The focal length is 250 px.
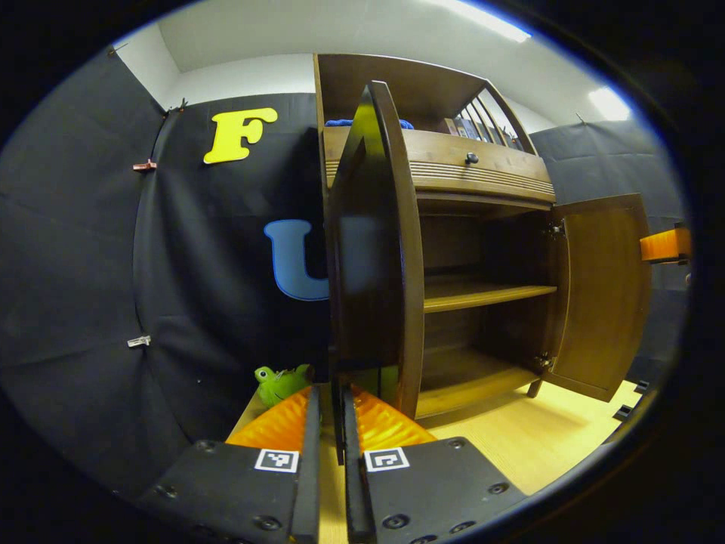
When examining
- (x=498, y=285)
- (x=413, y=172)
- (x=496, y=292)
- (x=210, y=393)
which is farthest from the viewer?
(x=210, y=393)

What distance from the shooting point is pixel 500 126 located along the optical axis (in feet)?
1.995

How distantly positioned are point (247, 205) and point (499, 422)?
1.063 metres

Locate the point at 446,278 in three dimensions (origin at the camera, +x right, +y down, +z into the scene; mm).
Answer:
(277, 23, 757)

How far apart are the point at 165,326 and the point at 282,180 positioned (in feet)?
2.349

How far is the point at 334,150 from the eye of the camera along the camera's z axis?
0.368 metres

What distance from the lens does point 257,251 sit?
0.742 m

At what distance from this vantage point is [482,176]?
410 millimetres

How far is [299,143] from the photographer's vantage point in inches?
29.87

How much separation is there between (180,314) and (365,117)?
862 mm

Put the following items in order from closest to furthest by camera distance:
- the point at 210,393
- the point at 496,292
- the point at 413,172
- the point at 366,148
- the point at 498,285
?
1. the point at 366,148
2. the point at 413,172
3. the point at 496,292
4. the point at 498,285
5. the point at 210,393

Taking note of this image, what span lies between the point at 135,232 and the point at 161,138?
47.1 centimetres

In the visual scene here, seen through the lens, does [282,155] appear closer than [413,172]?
No

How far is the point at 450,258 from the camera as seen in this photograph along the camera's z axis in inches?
30.19

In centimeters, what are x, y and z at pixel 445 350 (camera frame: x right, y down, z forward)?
(30.5, 31.1, 79.1)

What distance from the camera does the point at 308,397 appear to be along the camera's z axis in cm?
11.4

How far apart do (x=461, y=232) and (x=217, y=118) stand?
107.3 cm

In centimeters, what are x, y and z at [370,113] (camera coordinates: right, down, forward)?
(1.0, -11.2, 12.1)

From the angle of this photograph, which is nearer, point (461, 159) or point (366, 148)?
point (366, 148)

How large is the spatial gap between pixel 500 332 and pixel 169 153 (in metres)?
1.425

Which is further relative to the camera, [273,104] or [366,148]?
[273,104]

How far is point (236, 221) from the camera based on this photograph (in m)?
0.714

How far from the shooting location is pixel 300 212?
0.768 m
